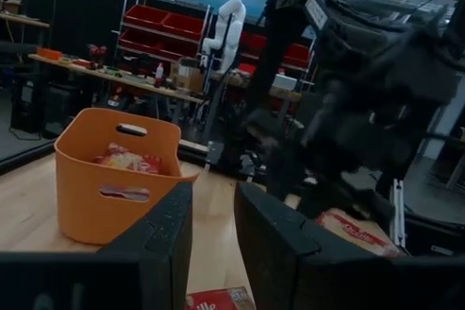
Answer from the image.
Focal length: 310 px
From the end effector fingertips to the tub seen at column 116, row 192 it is 11.1 inches.
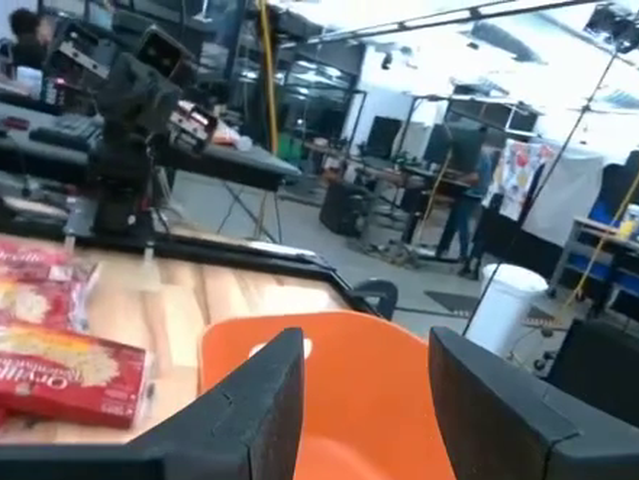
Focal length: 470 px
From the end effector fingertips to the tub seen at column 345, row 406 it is 11.9 inches.
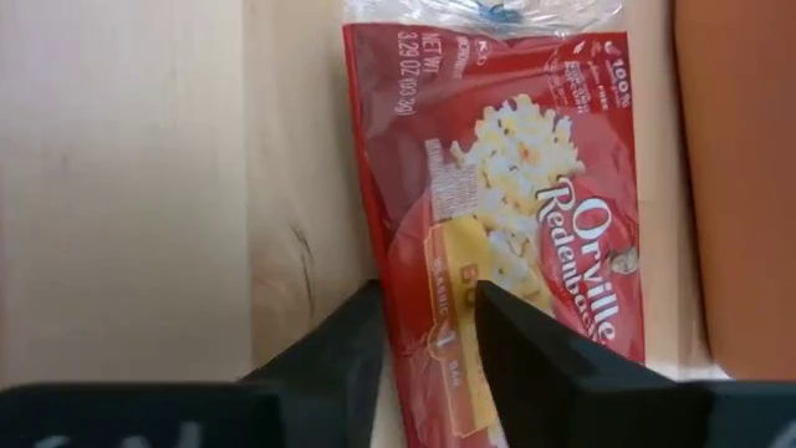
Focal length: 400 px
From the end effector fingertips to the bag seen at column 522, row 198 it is 1.4 inches.
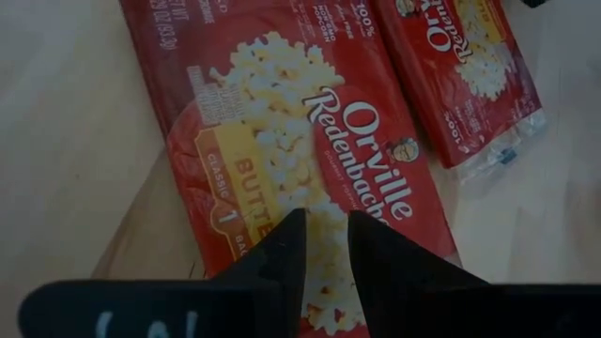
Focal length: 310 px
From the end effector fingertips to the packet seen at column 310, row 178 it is 0.7 inches.
